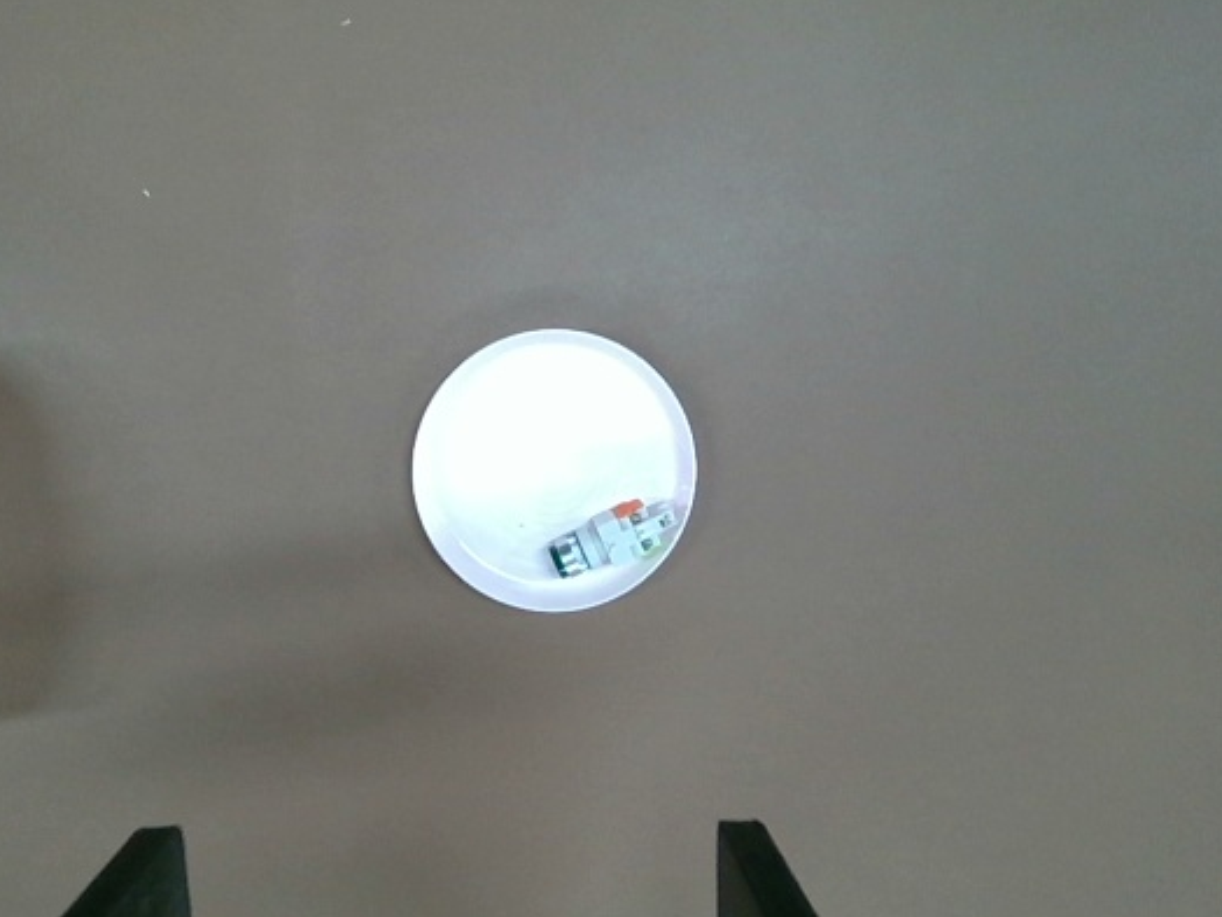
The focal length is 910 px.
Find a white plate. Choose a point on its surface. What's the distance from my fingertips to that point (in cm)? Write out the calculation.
Where the fingertips would meet: pixel (452, 841), depth ≈ 16.4 cm
White plate: pixel (556, 428), depth ≈ 59.5 cm
Ahead = object depth - fingertip depth = 59.5 - 16.4 = 43.1 cm
Right of the fingertips ≈ 4.0 cm
Down from the fingertips ≈ -11.5 cm
Total distance = √(ahead² + right² + down²) = √(43.1² + 4.0² + (-11.5)²) = 44.8 cm
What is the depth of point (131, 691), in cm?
63.3
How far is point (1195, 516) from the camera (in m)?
0.604
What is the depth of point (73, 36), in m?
0.569
